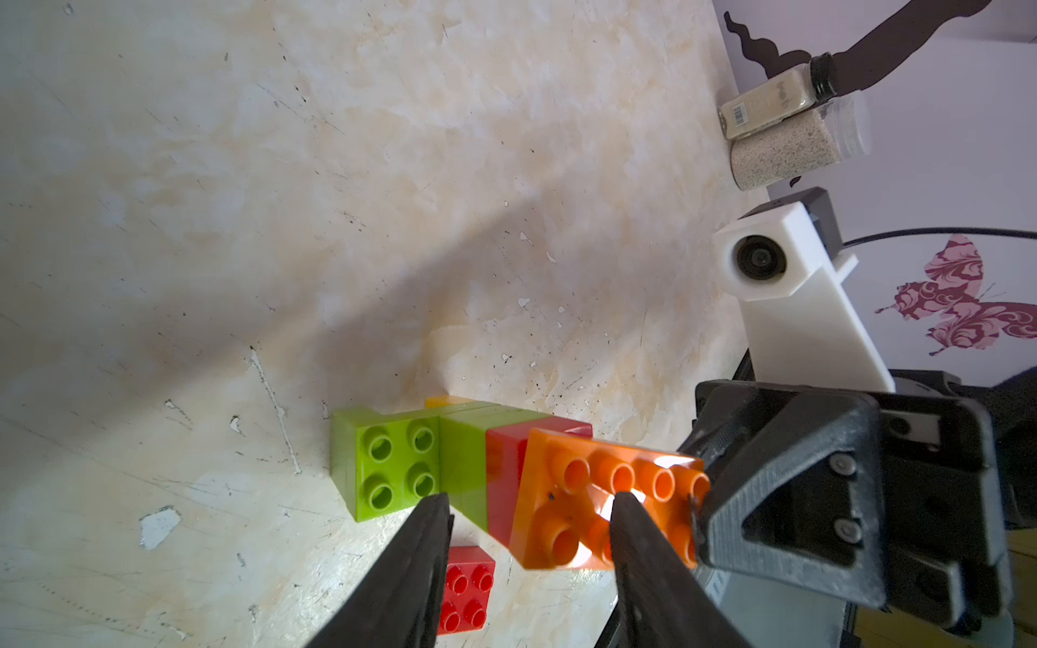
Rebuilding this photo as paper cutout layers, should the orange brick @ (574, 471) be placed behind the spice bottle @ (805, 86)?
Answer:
no
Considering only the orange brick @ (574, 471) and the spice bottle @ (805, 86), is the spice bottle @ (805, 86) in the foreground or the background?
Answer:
the background
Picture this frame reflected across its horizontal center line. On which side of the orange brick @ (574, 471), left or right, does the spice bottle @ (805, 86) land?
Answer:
right
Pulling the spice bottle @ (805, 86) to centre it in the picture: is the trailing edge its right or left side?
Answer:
right
